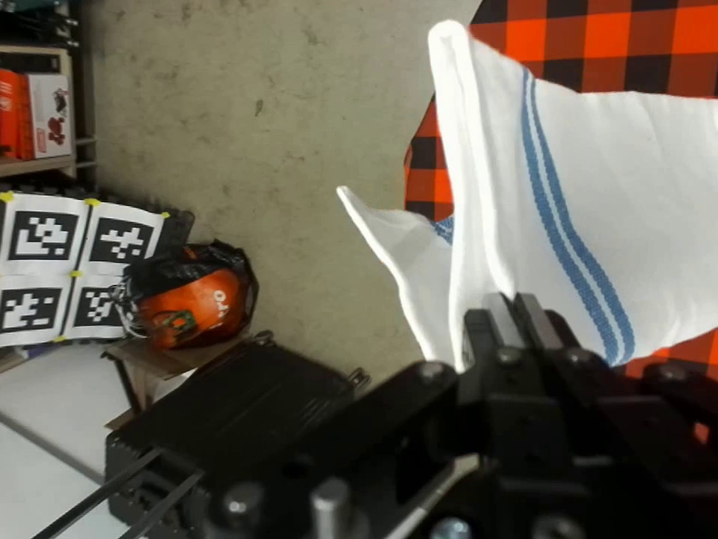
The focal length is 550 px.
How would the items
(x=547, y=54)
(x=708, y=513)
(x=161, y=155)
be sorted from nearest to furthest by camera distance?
(x=708, y=513) < (x=547, y=54) < (x=161, y=155)

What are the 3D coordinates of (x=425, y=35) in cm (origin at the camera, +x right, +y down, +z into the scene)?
(16.9, -58.8, 137.2)

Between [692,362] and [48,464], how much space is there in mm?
1799

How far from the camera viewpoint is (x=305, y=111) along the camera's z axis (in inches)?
62.64

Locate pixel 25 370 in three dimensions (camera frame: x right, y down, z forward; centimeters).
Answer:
(-118.4, 36.2, 206.9)

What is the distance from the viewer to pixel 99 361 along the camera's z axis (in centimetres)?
214.0

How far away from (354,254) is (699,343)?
3.813ft

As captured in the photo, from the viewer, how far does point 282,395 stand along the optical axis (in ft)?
5.470

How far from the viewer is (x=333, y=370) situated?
1.797 meters

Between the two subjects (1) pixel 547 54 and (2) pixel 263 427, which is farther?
(2) pixel 263 427

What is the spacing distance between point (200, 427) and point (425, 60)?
3.728 ft

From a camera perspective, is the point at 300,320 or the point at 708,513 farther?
the point at 300,320

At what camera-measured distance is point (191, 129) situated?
1808 mm

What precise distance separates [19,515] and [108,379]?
56.0 cm

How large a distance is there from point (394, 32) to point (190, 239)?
39.73 inches

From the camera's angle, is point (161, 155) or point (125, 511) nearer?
point (125, 511)

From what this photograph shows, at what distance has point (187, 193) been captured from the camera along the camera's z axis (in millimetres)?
1905

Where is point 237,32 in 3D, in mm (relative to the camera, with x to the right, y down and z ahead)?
(-346, -681, 1615)

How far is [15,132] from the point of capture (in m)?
1.809

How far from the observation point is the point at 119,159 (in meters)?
2.016

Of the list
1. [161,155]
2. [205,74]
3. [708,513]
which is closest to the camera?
[708,513]

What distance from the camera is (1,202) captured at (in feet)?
5.550

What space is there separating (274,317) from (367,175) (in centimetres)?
62.2
